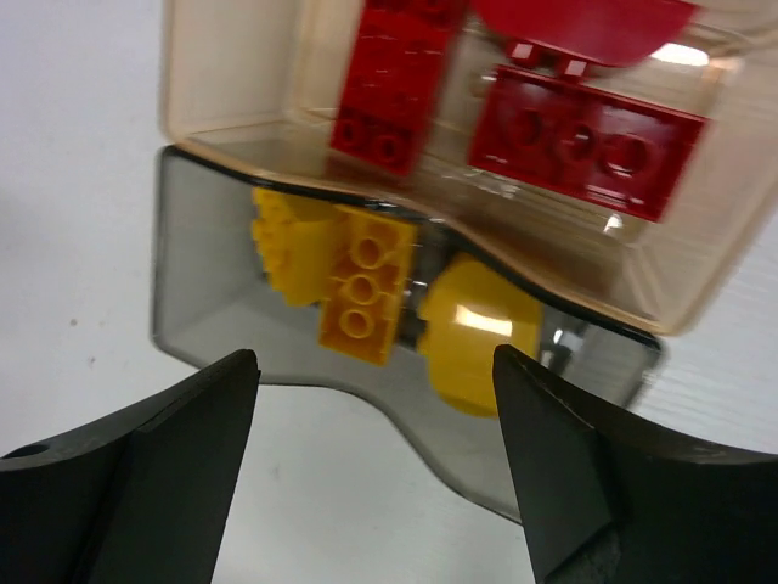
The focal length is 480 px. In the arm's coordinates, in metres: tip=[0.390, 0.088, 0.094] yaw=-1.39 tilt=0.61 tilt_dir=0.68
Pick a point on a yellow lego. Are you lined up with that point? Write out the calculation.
Yellow lego: pixel (296, 231)
Where the gripper would land, going straight down: (428, 289)
Offset right in the image ≈ -0.042 m
Offset up in the image ≈ 0.031 m
Image right, in the arm's axes = (cos(yaw), sin(yaw)) = (cos(-1.39), sin(-1.39)) = (0.180, -0.984)
Image up, in the arm's axes = (-sin(yaw), cos(yaw)) = (0.984, 0.180)
Move = offset right × image right + offset up × image up = -0.042 × (0.180, -0.984) + 0.031 × (0.984, 0.180) = (0.023, 0.047) m
Target = tip + move = (0.390, 0.088) + (0.023, 0.047) = (0.413, 0.135) m
Distance to move = √(0.023² + 0.047²) = 0.052 m
Lined up (within 0.02 m)? 0.052 ≥ 0.02, so no
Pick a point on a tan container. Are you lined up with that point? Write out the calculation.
Tan container: pixel (255, 69)
Where the gripper would land, going straight down: (428, 289)
Offset right in the image ≈ -0.073 m
Offset up in the image ≈ 0.091 m
Image right, in the arm's axes = (cos(yaw), sin(yaw)) = (cos(-1.39), sin(-1.39)) = (0.180, -0.984)
Image up, in the arm's axes = (-sin(yaw), cos(yaw)) = (0.984, 0.180)
Move = offset right × image right + offset up × image up = -0.073 × (0.180, -0.984) + 0.091 × (0.984, 0.180) = (0.076, 0.088) m
Target = tip + move = (0.390, 0.088) + (0.076, 0.088) = (0.466, 0.176) m
Distance to move = √(0.076² + 0.088²) = 0.116 m
Lined up (within 0.02 m)? 0.116 ≥ 0.02, so no
